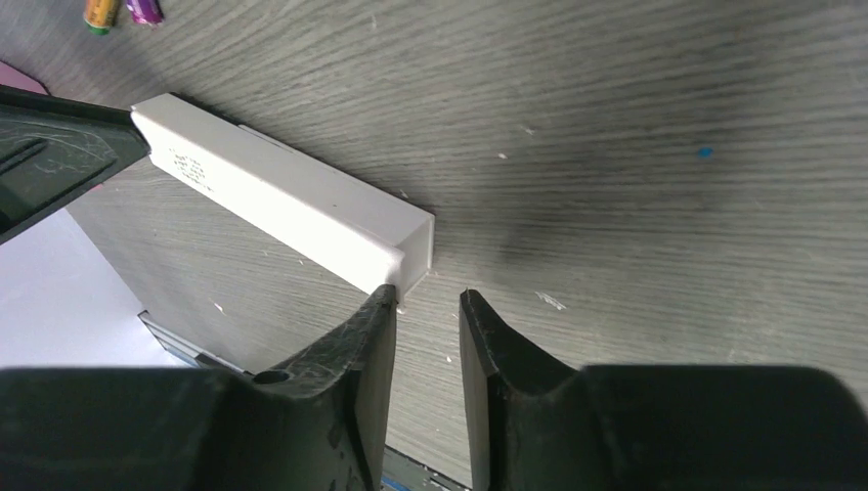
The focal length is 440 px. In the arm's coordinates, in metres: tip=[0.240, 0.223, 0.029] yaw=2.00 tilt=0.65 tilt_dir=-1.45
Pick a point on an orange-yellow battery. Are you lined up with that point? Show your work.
Orange-yellow battery: pixel (100, 19)
Where the gripper would land, going straight down: (458, 266)
Error right in the image ≈ -0.186 m
Error up in the image ≈ 0.061 m
Image right, in the arm's axes = (cos(yaw), sin(yaw)) = (cos(2.00), sin(2.00)) = (-0.416, 0.909)
Image up, in the arm's axes = (-sin(yaw), cos(yaw)) = (-0.909, -0.416)
Move = error right × image right + error up × image up = -0.186 × (-0.416, 0.909) + 0.061 × (-0.909, -0.416) = (0.022, -0.194) m
Target = tip + move = (0.240, 0.223) + (0.022, -0.194) = (0.262, 0.029) m
Length of the move = √(0.022² + (-0.194)²) = 0.195 m
Lined up (within 0.02 m)? 0.195 ≥ 0.02, so no
